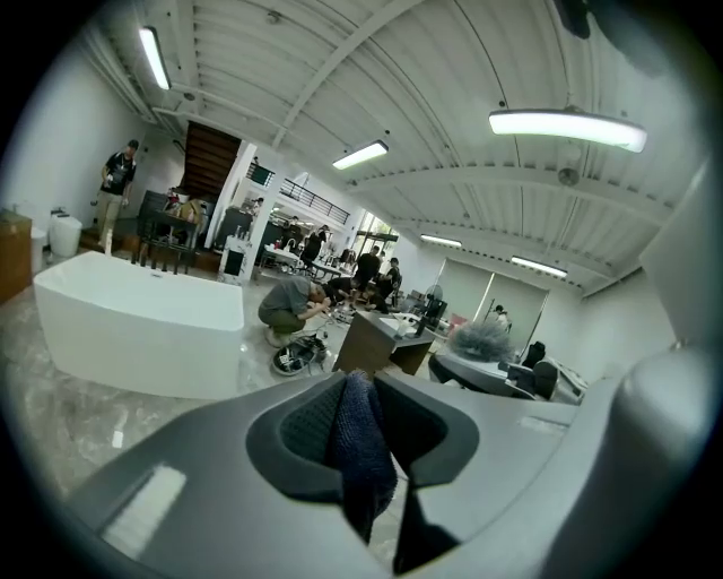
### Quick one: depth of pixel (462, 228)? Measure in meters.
3.496

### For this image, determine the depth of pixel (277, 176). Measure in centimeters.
269.9

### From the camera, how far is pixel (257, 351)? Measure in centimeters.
143.5

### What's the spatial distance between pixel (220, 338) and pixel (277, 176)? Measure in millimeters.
3178

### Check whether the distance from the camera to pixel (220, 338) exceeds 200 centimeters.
No

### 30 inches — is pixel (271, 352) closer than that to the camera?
No

